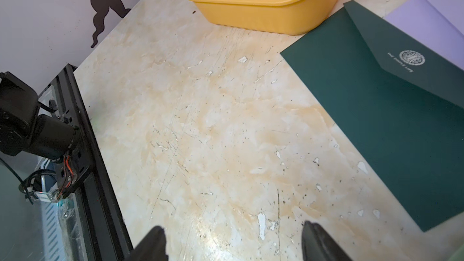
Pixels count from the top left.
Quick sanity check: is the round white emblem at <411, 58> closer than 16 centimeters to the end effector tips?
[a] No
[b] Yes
[a] No
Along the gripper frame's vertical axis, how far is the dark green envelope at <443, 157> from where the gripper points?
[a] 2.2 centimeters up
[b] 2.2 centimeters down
[b] 2.2 centimeters down
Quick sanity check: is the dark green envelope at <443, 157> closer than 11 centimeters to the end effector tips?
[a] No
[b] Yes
[a] No
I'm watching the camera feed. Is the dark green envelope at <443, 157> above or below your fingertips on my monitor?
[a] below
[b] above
[b] above
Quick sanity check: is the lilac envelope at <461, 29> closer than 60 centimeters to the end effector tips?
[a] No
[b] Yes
[b] Yes
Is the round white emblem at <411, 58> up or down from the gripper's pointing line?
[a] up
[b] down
[a] up
